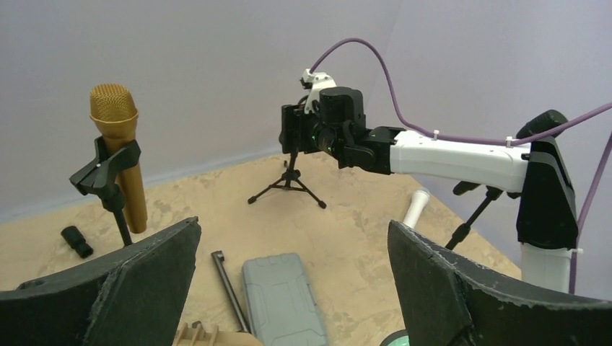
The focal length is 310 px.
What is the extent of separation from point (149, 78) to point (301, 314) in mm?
549

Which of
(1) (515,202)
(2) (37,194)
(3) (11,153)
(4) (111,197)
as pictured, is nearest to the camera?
(4) (111,197)

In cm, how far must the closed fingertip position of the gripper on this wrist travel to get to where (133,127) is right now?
31.5

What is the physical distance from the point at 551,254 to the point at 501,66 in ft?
1.66

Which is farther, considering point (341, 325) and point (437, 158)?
point (341, 325)

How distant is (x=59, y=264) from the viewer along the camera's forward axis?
1.881 ft

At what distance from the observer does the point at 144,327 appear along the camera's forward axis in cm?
9.6

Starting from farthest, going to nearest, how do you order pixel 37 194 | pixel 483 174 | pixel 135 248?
1. pixel 37 194
2. pixel 483 174
3. pixel 135 248

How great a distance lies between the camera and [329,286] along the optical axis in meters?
0.65

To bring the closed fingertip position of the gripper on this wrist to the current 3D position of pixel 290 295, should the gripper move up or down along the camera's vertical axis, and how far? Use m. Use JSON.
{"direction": "down", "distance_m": 0.194}

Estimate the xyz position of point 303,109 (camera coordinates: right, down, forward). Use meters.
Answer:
(-0.014, -0.127, 0.597)

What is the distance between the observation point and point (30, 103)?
541 millimetres

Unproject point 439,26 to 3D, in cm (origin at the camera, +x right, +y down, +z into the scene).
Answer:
(34.6, -40.0, 82.3)

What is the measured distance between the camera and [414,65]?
0.91 meters

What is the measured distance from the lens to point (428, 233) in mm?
817

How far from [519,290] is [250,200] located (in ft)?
2.41

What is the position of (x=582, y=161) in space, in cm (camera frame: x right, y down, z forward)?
(57.4, -2.9, 64.7)

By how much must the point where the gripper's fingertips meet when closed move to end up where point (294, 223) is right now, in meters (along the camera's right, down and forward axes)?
(-0.033, 0.091, 0.609)

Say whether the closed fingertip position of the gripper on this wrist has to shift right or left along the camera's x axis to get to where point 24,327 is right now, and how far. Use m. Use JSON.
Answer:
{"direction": "left", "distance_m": 0.043}

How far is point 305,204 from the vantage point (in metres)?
0.81

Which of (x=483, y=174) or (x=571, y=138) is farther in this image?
(x=571, y=138)

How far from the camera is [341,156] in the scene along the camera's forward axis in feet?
1.75

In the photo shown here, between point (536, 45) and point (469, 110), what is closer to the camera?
point (536, 45)

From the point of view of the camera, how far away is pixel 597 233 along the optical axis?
2.164ft

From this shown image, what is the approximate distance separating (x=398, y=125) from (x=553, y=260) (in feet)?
2.22

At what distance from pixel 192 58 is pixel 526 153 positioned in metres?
0.63

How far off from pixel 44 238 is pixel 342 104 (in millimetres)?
632
